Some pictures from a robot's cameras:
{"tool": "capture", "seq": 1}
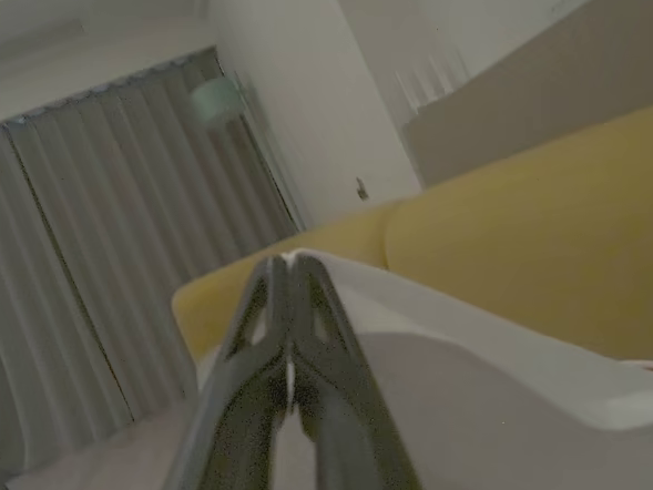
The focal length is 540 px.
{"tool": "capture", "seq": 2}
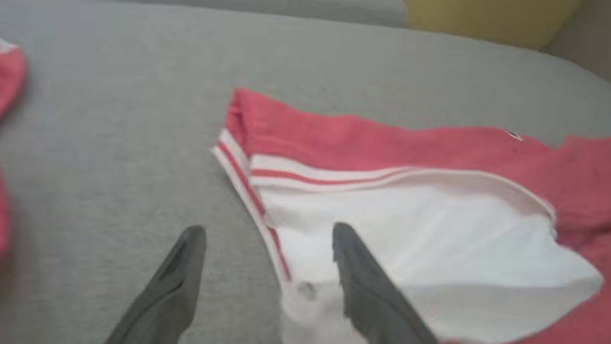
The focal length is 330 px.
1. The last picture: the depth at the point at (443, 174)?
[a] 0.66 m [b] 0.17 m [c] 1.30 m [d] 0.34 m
b
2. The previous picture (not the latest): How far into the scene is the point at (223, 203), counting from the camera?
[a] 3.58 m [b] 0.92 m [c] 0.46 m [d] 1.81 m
a
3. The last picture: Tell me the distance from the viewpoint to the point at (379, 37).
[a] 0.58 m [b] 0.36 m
b
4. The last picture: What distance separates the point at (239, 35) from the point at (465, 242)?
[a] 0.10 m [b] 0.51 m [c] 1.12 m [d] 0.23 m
d
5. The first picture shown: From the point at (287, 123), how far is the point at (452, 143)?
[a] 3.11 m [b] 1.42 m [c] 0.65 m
b
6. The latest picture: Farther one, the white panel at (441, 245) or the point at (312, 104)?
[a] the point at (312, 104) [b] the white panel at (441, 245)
a
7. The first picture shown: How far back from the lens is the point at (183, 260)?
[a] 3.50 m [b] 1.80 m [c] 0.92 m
a
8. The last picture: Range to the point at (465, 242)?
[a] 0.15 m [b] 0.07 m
a
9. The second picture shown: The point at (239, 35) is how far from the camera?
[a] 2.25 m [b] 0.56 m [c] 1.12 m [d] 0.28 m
d
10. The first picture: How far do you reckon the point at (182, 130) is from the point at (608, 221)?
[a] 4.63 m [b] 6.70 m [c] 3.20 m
c
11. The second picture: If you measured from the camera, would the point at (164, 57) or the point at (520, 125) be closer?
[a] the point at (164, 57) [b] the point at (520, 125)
a
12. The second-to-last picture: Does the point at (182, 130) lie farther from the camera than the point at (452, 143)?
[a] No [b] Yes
b
